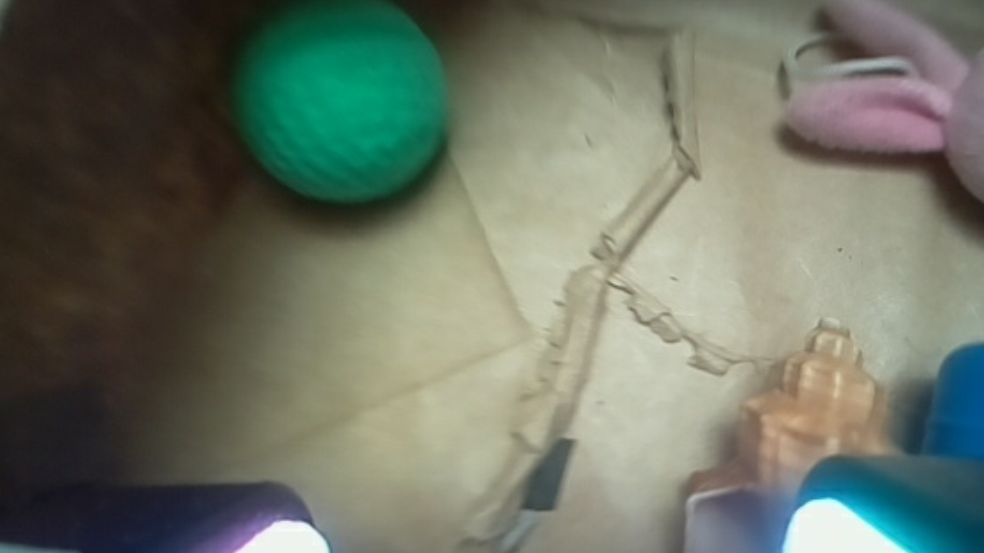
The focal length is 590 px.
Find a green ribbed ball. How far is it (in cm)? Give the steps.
Location: (338, 81)
Edge pixels: (234, 96), (445, 96)
Size in pixels = 445 - 234 = 211 px
Physical size ≈ 3.8 cm
Distance from the camera = focal length × physical size / size in pixels = 590 × 3.8 / 211 = 10.6 cm
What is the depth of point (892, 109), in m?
0.12
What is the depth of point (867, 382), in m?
0.09
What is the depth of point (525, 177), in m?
0.13
